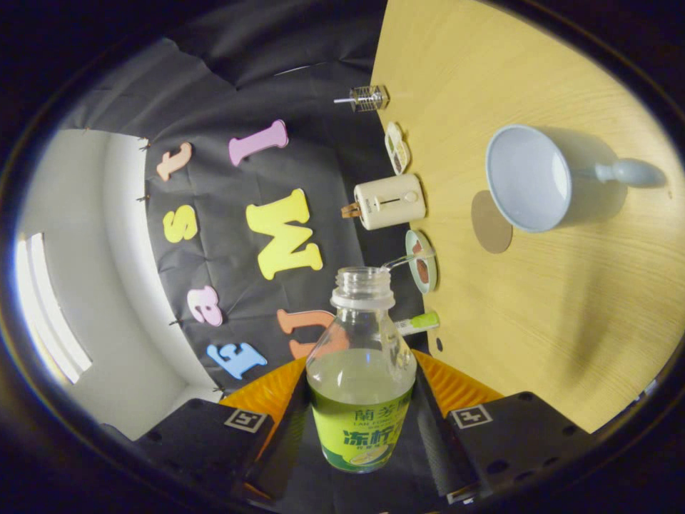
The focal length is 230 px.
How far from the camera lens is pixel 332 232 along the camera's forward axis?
2.795 feet

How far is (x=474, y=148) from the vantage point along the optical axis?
274 mm

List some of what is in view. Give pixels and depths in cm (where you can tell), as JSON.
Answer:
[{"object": "clear plastic bottle", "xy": [360, 356]}, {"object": "cream toaster-like box", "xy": [390, 202]}, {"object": "green plate", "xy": [422, 266], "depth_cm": 64.1}, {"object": "green marker", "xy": [419, 322]}, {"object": "round brown coaster", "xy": [492, 222], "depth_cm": 30.1}, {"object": "small glass jar", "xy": [367, 99]}]

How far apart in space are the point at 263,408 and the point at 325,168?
0.860 metres

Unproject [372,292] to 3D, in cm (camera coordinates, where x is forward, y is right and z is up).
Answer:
(11.4, 1.5, -2.0)

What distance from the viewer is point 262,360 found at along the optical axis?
1023mm

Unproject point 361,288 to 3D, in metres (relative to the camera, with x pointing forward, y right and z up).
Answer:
(0.114, 0.009, -0.018)

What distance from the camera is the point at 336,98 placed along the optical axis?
0.721 meters

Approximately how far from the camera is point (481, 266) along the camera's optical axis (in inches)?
14.99

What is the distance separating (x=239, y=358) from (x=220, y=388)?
1.597 feet

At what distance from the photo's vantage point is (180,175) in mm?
897

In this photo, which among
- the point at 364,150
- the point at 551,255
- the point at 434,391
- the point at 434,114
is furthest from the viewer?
the point at 364,150

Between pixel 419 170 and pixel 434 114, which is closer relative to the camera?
pixel 434 114

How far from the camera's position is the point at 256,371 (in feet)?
3.439

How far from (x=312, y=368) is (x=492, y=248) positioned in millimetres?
347

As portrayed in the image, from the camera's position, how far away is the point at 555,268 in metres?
0.166

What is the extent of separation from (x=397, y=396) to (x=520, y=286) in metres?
0.272

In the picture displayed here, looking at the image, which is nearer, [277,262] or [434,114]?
[434,114]
